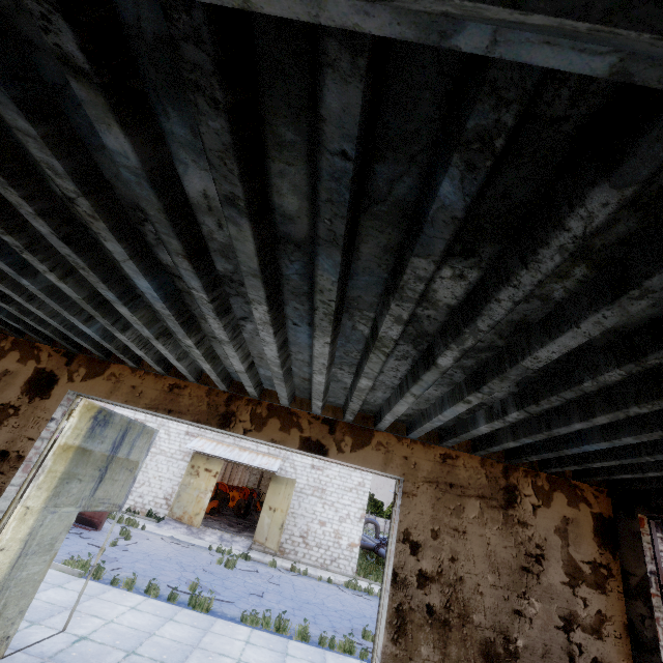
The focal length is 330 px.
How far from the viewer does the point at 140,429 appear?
24.1 feet

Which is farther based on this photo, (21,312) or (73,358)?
(73,358)

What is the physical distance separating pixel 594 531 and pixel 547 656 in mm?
1772

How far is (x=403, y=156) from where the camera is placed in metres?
1.47

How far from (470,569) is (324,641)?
710 cm

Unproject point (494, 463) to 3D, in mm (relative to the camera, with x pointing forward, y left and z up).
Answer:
(5277, -2597, -2103)

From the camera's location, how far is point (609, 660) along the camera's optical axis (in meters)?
4.27

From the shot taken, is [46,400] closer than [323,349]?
No

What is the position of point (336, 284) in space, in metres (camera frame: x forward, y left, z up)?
(2.14, -0.03, 0.30)

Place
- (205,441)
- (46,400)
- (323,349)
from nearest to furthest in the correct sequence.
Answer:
1. (323,349)
2. (46,400)
3. (205,441)

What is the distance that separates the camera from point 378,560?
28391mm

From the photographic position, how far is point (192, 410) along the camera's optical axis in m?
5.37

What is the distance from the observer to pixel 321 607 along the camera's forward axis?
12.4m

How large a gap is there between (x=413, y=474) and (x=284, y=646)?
23.4 ft

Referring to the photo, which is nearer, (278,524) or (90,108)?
(90,108)

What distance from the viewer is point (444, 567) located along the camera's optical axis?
4613mm

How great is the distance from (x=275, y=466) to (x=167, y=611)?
41.9ft

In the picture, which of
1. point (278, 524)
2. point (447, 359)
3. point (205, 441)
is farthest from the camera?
point (205, 441)

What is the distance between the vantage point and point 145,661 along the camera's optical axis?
630 centimetres

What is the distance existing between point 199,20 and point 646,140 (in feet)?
4.85

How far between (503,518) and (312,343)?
418 centimetres

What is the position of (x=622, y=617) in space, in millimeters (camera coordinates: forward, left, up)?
(4473, -3921, -3865)

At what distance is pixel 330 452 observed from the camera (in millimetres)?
5211
